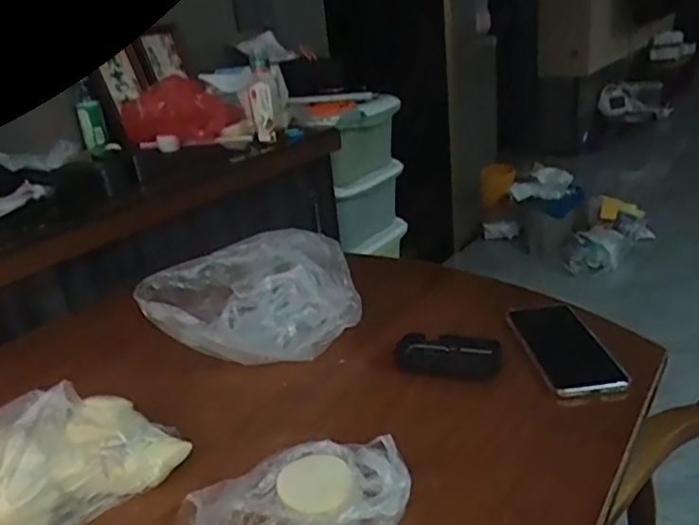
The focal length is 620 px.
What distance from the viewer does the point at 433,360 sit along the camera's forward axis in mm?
687

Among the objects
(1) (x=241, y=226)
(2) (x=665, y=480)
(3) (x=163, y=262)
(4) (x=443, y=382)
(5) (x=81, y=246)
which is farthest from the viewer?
(2) (x=665, y=480)

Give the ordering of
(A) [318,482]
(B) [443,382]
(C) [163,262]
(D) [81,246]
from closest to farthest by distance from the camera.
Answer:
(A) [318,482] → (B) [443,382] → (D) [81,246] → (C) [163,262]

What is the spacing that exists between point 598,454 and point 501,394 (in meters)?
0.106

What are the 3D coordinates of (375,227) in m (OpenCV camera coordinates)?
(0.072, -0.096, 1.715)

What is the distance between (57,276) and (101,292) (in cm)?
7.7

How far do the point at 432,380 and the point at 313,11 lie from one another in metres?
1.495

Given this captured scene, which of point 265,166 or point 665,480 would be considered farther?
point 665,480

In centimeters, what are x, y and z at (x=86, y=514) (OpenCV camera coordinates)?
(-21.6, 20.7, 51.0)

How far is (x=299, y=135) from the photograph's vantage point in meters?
1.461

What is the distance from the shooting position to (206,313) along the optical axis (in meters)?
0.732

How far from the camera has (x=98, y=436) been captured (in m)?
0.546

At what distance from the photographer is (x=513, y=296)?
0.800 meters

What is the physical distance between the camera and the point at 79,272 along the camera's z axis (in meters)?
0.992

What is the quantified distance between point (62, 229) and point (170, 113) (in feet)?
1.268

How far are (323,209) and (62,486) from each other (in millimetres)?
1086

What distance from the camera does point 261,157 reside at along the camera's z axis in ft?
4.567

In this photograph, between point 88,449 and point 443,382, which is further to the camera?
point 443,382

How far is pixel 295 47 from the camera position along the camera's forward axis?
1866 mm

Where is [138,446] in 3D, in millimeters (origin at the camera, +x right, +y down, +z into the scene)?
(-182, 159, 537)

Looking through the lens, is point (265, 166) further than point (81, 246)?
Yes

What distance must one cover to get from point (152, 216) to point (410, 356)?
745 mm

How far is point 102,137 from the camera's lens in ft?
4.477
